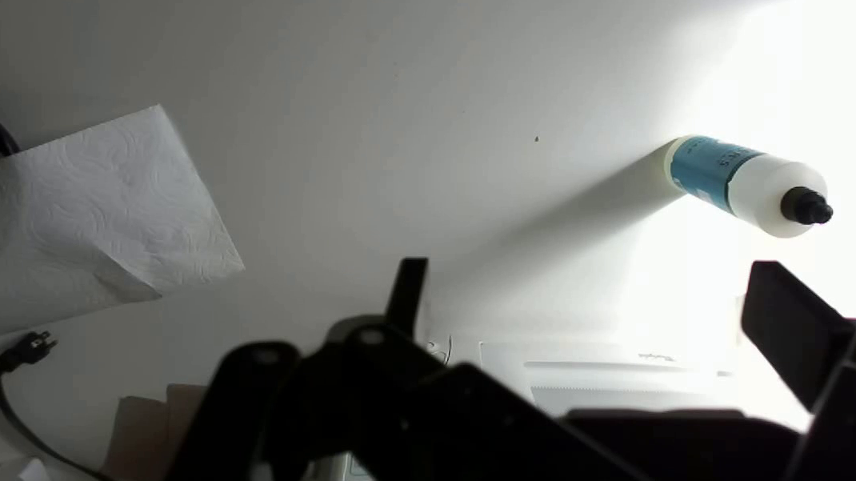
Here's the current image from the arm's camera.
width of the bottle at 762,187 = 57 mm
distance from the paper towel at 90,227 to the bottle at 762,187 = 599 mm
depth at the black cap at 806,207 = 432 mm
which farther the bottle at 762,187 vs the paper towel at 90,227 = The paper towel
